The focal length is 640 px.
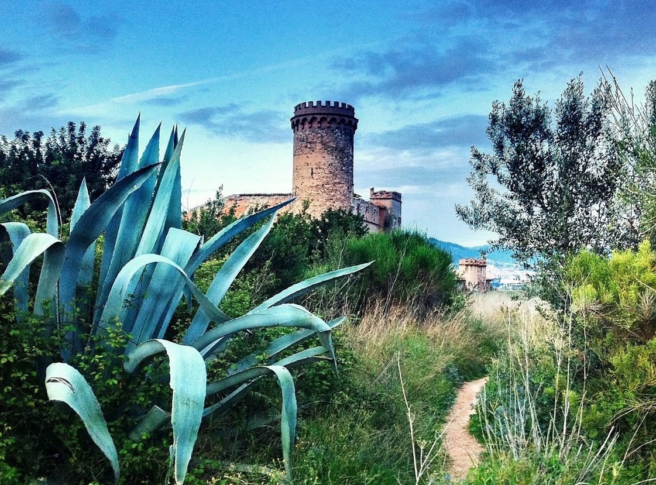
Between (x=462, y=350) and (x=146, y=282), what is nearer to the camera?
(x=146, y=282)

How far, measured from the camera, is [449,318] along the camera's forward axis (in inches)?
365

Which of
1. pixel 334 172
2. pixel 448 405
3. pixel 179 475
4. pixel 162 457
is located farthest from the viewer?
pixel 334 172

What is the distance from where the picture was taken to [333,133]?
28610mm

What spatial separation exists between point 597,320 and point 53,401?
3469 mm

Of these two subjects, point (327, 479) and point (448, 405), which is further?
point (448, 405)

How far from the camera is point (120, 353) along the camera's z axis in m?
3.30

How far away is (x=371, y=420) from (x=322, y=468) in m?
1.11

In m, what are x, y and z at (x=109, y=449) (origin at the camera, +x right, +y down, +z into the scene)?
(-0.87, 0.83, 2.55)

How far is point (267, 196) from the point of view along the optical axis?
99.3 ft

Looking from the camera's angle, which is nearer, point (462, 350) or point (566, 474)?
point (566, 474)

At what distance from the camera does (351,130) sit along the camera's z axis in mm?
29335

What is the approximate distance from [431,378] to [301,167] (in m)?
23.4

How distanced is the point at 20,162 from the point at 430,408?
39.9 ft

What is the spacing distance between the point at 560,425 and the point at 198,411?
3226 millimetres

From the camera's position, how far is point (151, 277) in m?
3.53

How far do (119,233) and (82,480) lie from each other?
4.26 feet

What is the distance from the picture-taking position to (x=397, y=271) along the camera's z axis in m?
9.88

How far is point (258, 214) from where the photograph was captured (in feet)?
12.5

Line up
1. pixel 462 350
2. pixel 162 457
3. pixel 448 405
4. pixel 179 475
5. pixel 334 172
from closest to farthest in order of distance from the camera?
pixel 179 475 → pixel 162 457 → pixel 448 405 → pixel 462 350 → pixel 334 172

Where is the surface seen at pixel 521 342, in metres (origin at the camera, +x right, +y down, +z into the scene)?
(1.67, 0.86, 5.54)

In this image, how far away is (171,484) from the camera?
9.79ft

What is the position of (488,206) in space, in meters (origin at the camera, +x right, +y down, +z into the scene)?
(1.90, -0.42, 7.56)
